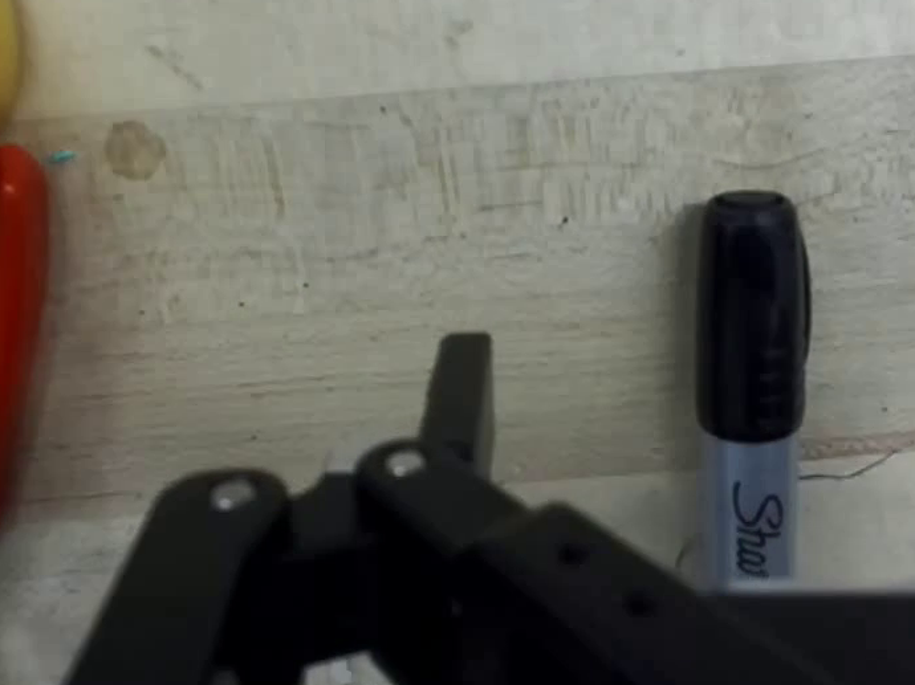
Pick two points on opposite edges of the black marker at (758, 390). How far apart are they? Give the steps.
Physical size: about 2.2 cm
Endpoints: (696, 390), (804, 390)
Size in pixels = 804 - 696 = 108 px
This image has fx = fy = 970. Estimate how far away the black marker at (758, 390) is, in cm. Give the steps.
Depth = focal length * physical size / size in pixels = 970 * 2.2 / 108 = 19.8 cm
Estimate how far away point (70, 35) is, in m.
0.192
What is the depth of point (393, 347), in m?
0.216
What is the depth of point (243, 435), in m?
0.221
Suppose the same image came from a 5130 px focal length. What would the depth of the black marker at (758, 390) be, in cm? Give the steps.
Depth = focal length * physical size / size in pixels = 5130 * 2.2 / 108 = 104.5 cm
